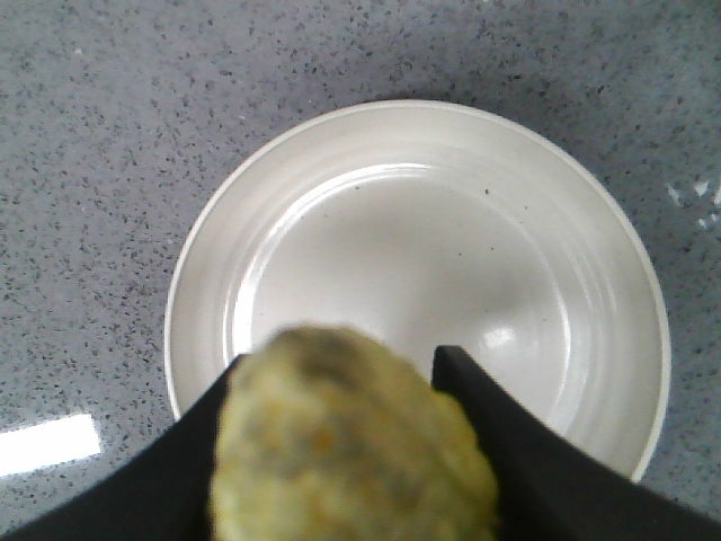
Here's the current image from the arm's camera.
The range from the camera to the point at x=509, y=406 is 91 mm.
Taking depth into account, the point at x=51, y=40 and the point at x=603, y=42 are 253 mm apart.
From the viewpoint of this photo, the point at x=73, y=488 is 275 mm away.
In this image, the point at x=51, y=40 is behind the point at x=603, y=42 by roughly 45 mm.
